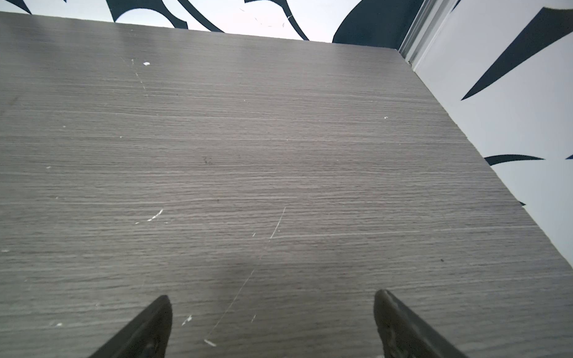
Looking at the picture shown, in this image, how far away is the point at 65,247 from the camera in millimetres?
128

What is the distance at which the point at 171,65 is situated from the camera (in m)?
0.26

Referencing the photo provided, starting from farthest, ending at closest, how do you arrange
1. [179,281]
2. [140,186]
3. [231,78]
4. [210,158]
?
[231,78] → [210,158] → [140,186] → [179,281]

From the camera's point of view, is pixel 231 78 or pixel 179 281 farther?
pixel 231 78

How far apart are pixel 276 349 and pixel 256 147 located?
0.483ft

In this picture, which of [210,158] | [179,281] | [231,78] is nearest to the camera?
[179,281]

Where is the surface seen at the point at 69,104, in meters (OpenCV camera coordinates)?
(-0.218, -0.070, 0.198)

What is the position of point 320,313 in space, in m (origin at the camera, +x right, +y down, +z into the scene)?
(0.020, 0.078, 0.130)

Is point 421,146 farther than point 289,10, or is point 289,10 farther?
point 289,10

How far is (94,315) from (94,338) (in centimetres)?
1.1

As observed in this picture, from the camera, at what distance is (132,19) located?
0.34m

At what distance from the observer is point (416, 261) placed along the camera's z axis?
6.28 inches

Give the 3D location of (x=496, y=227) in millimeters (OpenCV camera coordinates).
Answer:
(182, 40, 190)

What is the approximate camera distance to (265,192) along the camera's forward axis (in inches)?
6.84

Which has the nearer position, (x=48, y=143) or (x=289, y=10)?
(x=48, y=143)

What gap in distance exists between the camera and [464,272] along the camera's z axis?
0.16 metres

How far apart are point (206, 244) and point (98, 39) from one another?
330 millimetres

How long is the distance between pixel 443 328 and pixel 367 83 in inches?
10.68

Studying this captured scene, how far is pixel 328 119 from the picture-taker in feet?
0.79

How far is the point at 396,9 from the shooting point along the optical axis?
1.214ft

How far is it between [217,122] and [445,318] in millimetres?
235

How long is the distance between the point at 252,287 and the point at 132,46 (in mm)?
332

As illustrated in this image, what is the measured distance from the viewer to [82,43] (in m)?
0.26
